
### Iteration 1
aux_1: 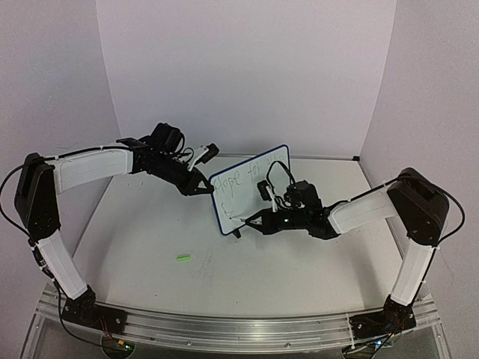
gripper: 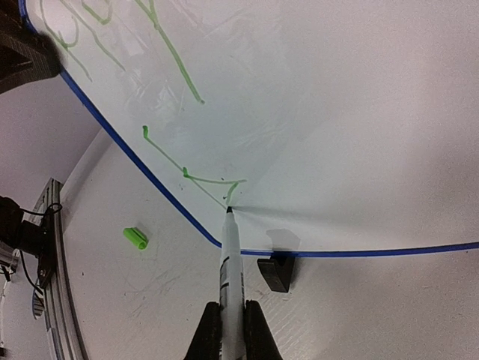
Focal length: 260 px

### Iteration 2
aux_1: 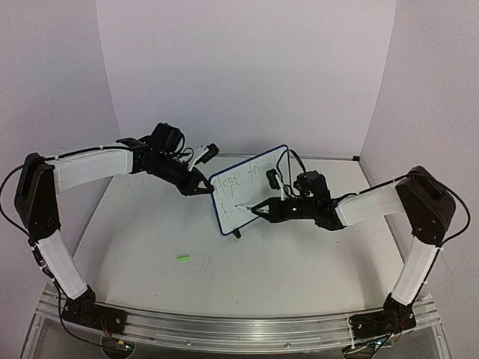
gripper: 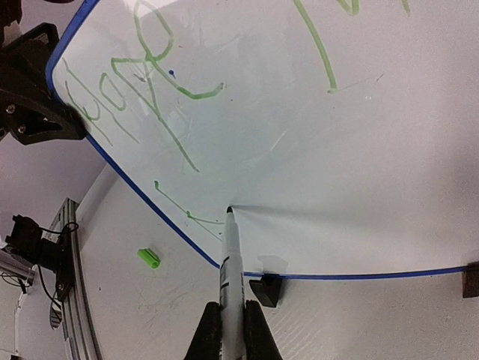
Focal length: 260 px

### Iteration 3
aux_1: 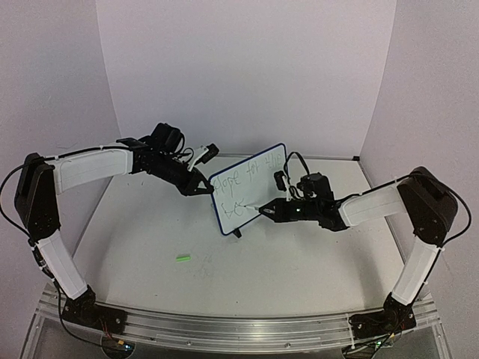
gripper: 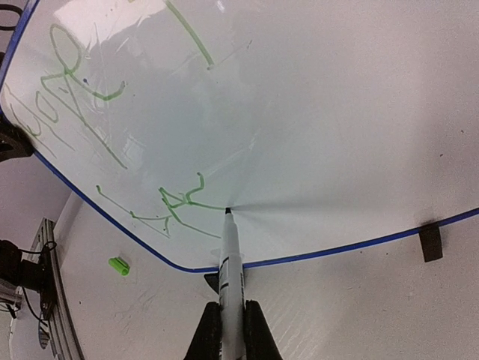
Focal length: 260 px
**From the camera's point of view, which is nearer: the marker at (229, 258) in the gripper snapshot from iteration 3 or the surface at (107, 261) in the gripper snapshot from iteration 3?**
the marker at (229, 258) in the gripper snapshot from iteration 3

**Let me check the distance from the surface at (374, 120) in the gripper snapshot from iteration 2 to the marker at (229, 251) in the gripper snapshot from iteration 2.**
8.2 cm

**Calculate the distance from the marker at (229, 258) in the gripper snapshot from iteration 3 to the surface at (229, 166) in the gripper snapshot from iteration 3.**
4.3 cm

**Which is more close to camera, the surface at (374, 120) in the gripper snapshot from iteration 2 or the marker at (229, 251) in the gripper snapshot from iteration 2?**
the surface at (374, 120) in the gripper snapshot from iteration 2

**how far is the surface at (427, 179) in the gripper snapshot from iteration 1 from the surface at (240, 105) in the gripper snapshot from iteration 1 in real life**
8.1 cm

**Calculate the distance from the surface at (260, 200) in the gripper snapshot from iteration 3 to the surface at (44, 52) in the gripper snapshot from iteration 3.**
13.1 cm

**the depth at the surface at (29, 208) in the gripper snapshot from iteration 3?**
54.0 cm

